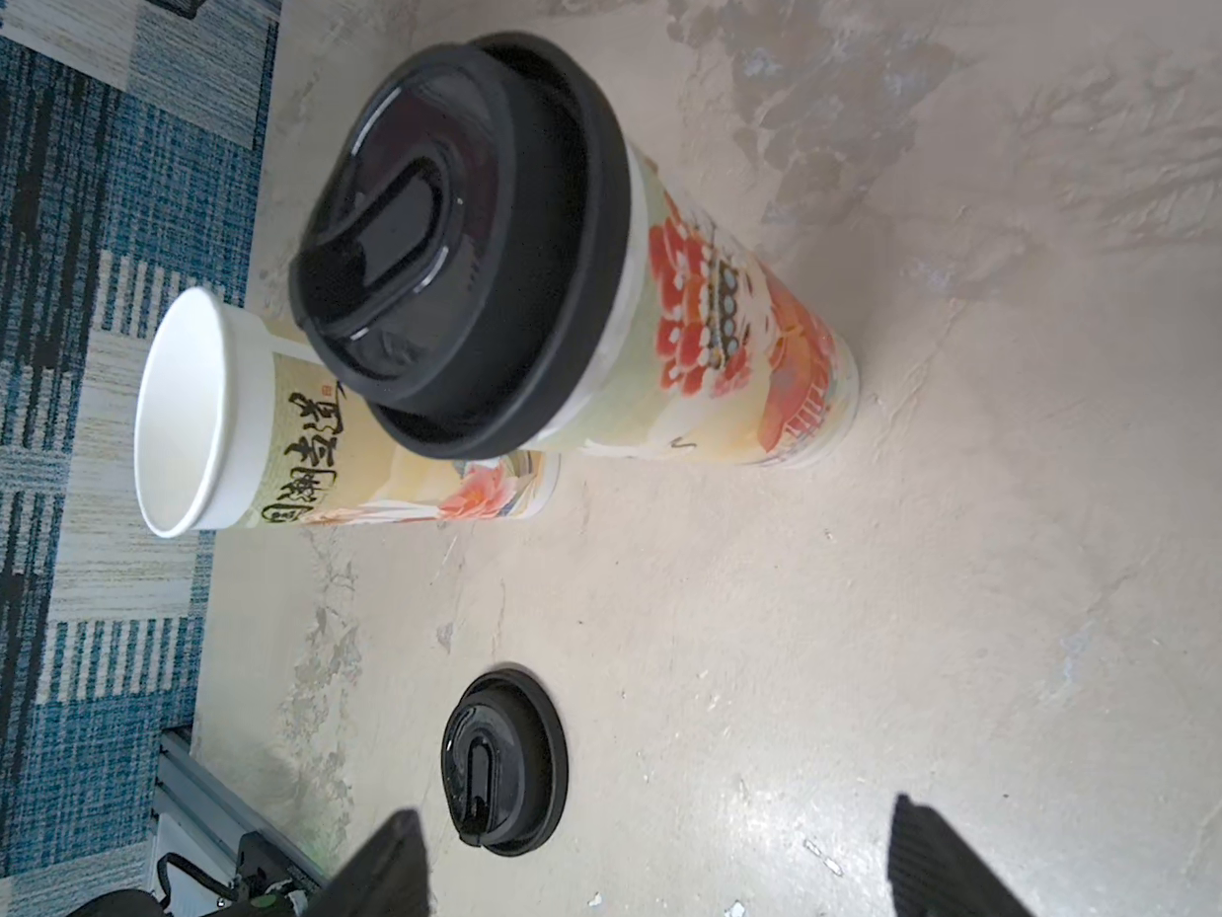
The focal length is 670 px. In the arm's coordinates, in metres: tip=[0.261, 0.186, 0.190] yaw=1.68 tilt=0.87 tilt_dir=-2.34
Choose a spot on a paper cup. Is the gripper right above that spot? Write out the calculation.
Paper cup: pixel (260, 446)
Spot straight below the gripper: (968, 705)
Offset right in the image ≈ -0.198 m
Offset up in the image ≈ 0.082 m
Image right, in the arm's axes = (cos(yaw), sin(yaw)) = (cos(1.68), sin(1.68)) = (-0.109, 0.994)
Image up, in the arm's axes = (-sin(yaw), cos(yaw)) = (-0.994, -0.109)
Move = offset right · image right + offset up · image up = -0.198 · (-0.109, 0.994) + 0.082 · (-0.994, -0.109) = (-0.060, -0.206) m
Goal = tip + move = (0.261, 0.186) + (-0.060, -0.206) = (0.201, -0.020) m
Length of the move = √((-0.060)² + (-0.206)²) = 0.215 m
Lined up (within 0.02 m)? 0.215 ≥ 0.02, so no
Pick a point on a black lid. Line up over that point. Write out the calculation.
Black lid: pixel (464, 241)
Spot straight below the gripper: (968, 705)
Offset right in the image ≈ -0.043 m
Offset up in the image ≈ 0.096 m
Image right, in the arm's axes = (cos(yaw), sin(yaw)) = (cos(1.68), sin(1.68)) = (-0.109, 0.994)
Image up, in the arm's axes = (-sin(yaw), cos(yaw)) = (-0.994, -0.109)
Move = offset right · image right + offset up · image up = -0.043 · (-0.109, 0.994) + 0.096 · (-0.994, -0.109) = (-0.091, -0.053) m
Goal = tip + move = (0.261, 0.186) + (-0.091, -0.053) = (0.170, 0.133) m
Length of the move = √((-0.091)² + (-0.053)²) = 0.105 m
Lined up to begin with (within 0.02 m)? 0.105 ≥ 0.02, so no
